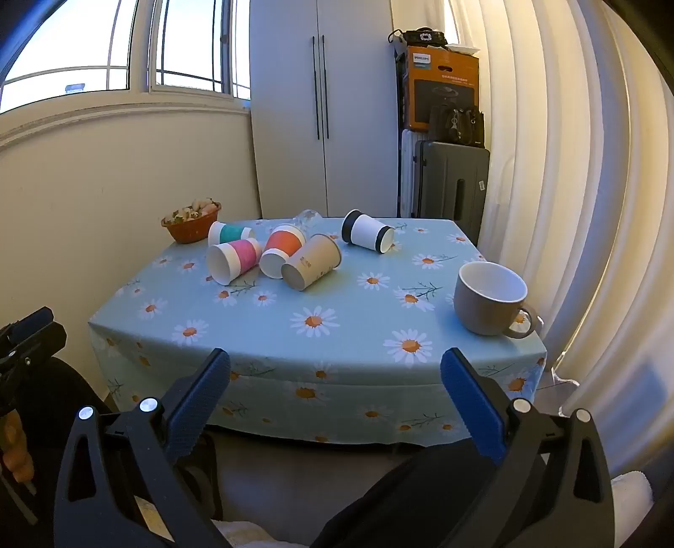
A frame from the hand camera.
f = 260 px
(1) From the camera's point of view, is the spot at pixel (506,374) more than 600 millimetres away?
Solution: no
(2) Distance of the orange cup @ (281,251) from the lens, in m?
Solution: 0.423
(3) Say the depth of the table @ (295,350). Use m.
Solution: 0.302
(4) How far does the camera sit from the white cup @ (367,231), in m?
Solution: 0.492
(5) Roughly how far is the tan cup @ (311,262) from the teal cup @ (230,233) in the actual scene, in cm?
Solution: 22.8
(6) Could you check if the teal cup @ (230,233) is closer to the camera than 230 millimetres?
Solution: no
